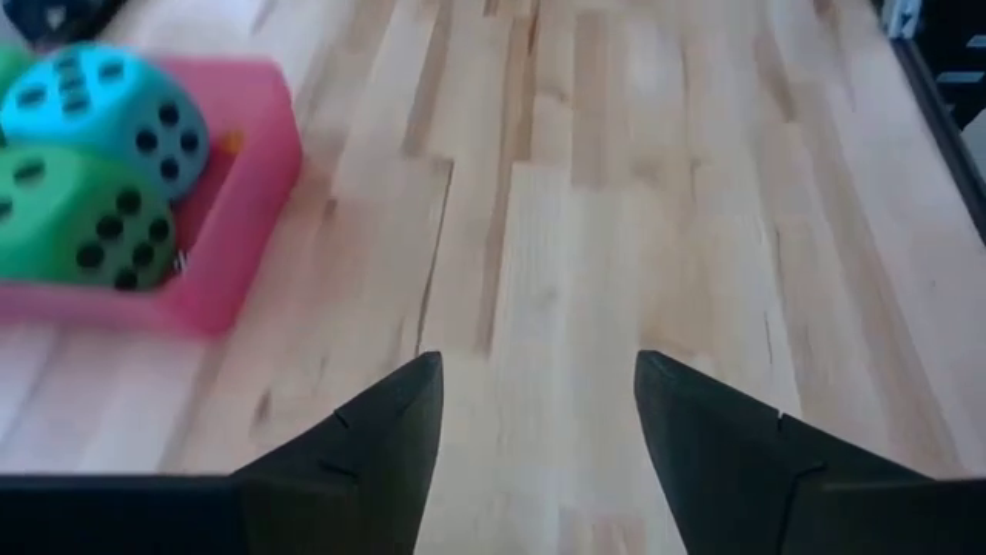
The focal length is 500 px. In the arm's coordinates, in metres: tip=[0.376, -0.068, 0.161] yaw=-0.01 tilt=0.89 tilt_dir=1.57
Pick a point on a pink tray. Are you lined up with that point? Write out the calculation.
Pink tray: at (227, 215)
Spot straight below the gripper: (524, 492)
Offset right in the image ≈ -0.169 m
Offset up in the image ≈ 0.141 m
Image right, in the arm's axes = (cos(yaw), sin(yaw)) = (cos(-0.01), sin(-0.01)) = (1.000, -0.010)
Image up, in the arm's axes = (-sin(yaw), cos(yaw)) = (0.010, 1.000)
Move = offset right × image right + offset up × image up = -0.169 × (1.000, -0.010) + 0.141 × (0.010, 1.000) = (-0.168, 0.143) m
Target = tip + move = (0.376, -0.068) + (-0.168, 0.143) = (0.208, 0.075) m
Length of the move = √((-0.168)² + 0.143²) = 0.221 m
Lined up (within 0.02 m)? 0.221 ≥ 0.02, so no
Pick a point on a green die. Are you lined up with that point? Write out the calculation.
Green die: at (87, 224)
Spot straight below the gripper: (524, 492)
Offset right in the image ≈ -0.235 m
Offset up in the image ≈ 0.126 m
Image right, in the arm's axes = (cos(yaw), sin(yaw)) = (cos(-0.01), sin(-0.01)) = (1.000, -0.010)
Image up, in the arm's axes = (-sin(yaw), cos(yaw)) = (0.010, 1.000)
Move = offset right × image right + offset up × image up = -0.235 × (1.000, -0.010) + 0.126 × (0.010, 1.000) = (-0.234, 0.128) m
Target = tip + move = (0.376, -0.068) + (-0.234, 0.128) = (0.142, 0.060) m
Length of the move = √((-0.234)² + 0.128²) = 0.267 m
Lined up (within 0.02 m)? 0.267 ≥ 0.02, so no
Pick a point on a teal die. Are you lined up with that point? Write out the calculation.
Teal die: at (94, 100)
Spot straight below the gripper: (524, 492)
Offset right in the image ≈ -0.255 m
Offset up in the image ≈ 0.207 m
Image right, in the arm's axes = (cos(yaw), sin(yaw)) = (cos(-0.01), sin(-0.01)) = (1.000, -0.010)
Image up, in the arm's axes = (-sin(yaw), cos(yaw)) = (0.010, 1.000)
Move = offset right × image right + offset up × image up = -0.255 × (1.000, -0.010) + 0.207 × (0.010, 1.000) = (-0.253, 0.210) m
Target = tip + move = (0.376, -0.068) + (-0.253, 0.210) = (0.123, 0.142) m
Length of the move = √((-0.253)² + 0.210²) = 0.329 m
Lined up (within 0.02 m)? 0.329 ≥ 0.02, so no
